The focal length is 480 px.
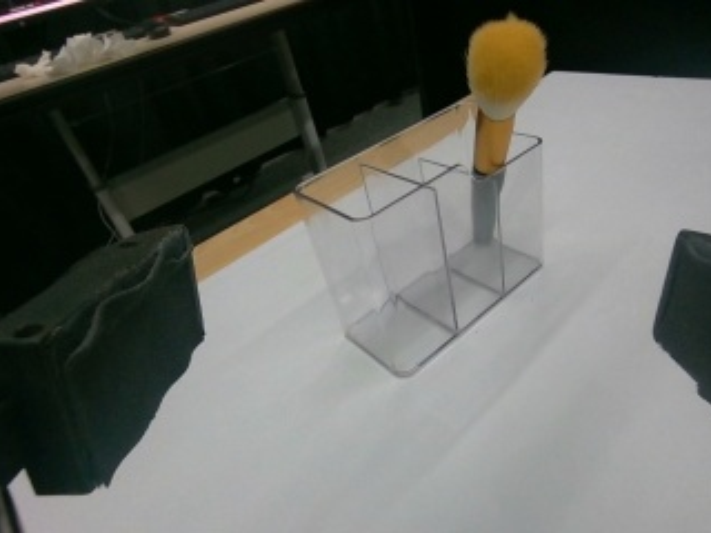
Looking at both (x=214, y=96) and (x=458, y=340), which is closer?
(x=458, y=340)

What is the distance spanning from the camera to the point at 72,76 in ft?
3.108

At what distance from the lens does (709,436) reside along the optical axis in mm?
189

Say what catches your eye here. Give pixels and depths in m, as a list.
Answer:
- orange-tipped brush [492,132]: 0.217 m

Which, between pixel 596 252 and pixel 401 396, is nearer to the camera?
pixel 401 396

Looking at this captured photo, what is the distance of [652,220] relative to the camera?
313 millimetres

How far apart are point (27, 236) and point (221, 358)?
1516 mm

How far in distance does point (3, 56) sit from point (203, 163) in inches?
23.76

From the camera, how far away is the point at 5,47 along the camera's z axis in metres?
1.287

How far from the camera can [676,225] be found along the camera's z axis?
30.3 cm

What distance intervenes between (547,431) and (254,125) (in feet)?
5.755

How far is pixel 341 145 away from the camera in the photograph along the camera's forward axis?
2309 millimetres

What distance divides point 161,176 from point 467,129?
156.3 cm

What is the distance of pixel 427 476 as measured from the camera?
0.208m

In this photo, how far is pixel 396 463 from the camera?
0.713 feet

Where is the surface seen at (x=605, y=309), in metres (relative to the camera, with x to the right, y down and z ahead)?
(0.140, 0.024, 0.259)

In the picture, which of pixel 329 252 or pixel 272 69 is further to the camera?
pixel 272 69

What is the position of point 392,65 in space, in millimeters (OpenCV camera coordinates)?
(195, -1054, 2506)
